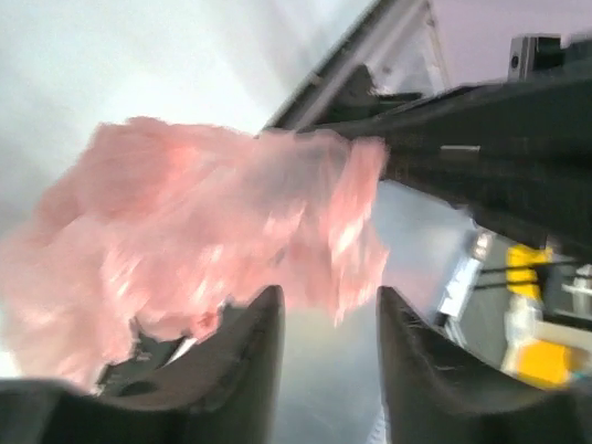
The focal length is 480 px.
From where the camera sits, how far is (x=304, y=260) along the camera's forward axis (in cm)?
15.9

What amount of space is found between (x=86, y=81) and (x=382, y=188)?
426mm

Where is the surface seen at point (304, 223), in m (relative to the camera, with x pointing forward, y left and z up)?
(0.158, -0.003, -0.001)

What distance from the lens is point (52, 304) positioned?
200 millimetres

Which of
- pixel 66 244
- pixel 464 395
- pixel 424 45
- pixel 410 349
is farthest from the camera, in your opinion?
pixel 424 45

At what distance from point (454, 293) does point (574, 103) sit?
0.850 m

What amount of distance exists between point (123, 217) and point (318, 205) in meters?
0.085

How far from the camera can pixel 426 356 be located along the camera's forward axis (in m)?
0.086

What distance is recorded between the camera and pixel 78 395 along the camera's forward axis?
4.0 cm

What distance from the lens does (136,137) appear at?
0.209 m

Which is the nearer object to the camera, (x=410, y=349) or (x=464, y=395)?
(x=464, y=395)

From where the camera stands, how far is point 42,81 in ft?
1.130

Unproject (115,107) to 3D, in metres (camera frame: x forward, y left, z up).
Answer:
(0.384, 0.140, 0.089)

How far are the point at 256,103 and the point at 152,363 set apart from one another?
271 millimetres

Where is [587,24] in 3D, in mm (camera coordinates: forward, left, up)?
(628, -402, 272)

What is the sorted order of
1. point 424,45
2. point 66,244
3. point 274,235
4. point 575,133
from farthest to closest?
point 424,45 > point 66,244 > point 274,235 > point 575,133

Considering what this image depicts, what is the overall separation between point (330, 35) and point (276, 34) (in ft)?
0.310

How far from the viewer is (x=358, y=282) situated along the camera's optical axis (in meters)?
0.155

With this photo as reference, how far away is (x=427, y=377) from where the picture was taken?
0.248 ft

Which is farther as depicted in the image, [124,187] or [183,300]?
[124,187]

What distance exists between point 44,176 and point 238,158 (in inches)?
9.18

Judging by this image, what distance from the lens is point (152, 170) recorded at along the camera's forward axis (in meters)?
0.198

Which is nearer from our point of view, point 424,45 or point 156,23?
point 156,23
